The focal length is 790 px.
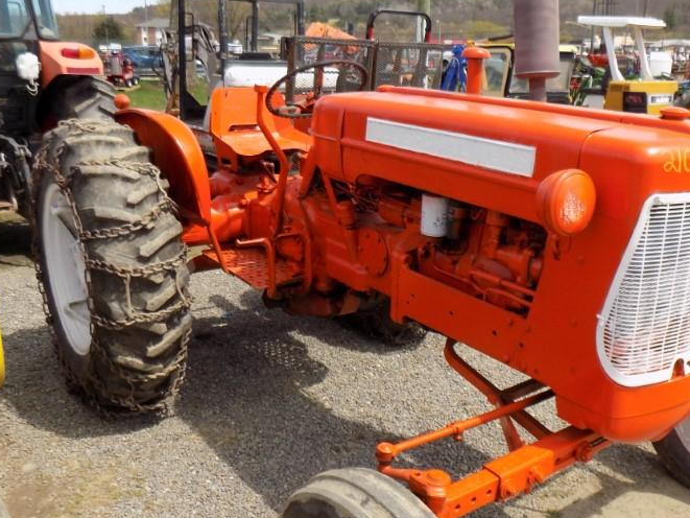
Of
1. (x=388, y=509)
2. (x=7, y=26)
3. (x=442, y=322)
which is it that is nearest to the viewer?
(x=388, y=509)

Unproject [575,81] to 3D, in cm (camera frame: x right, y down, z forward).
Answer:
(450, -346, 1508)

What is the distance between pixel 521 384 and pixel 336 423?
3.30 ft

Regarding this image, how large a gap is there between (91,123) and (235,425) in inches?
54.5

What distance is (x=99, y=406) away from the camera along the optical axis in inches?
127

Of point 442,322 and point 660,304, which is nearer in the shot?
point 660,304

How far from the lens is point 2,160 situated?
5.40 meters

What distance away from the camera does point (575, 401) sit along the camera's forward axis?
2.06m

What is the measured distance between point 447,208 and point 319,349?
1.75 metres

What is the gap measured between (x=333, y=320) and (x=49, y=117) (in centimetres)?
311

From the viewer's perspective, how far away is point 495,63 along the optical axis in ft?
39.2

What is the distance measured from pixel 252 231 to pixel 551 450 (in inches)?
76.8

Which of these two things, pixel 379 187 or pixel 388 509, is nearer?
pixel 388 509

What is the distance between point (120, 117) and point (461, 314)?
227 cm

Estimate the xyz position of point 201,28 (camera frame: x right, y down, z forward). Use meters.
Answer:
(-1.38, -2.23, 7.78)

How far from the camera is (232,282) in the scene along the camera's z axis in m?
5.07

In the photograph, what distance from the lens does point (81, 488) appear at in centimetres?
282

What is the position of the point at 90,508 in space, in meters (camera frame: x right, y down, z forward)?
(-0.84, 0.83, 2.71)

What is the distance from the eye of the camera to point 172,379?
312 cm

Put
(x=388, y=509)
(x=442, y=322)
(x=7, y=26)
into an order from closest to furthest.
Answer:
(x=388, y=509), (x=442, y=322), (x=7, y=26)

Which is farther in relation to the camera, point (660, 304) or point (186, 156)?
point (186, 156)

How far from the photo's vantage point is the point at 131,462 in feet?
9.79

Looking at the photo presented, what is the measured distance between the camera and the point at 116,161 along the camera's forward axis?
3056 millimetres
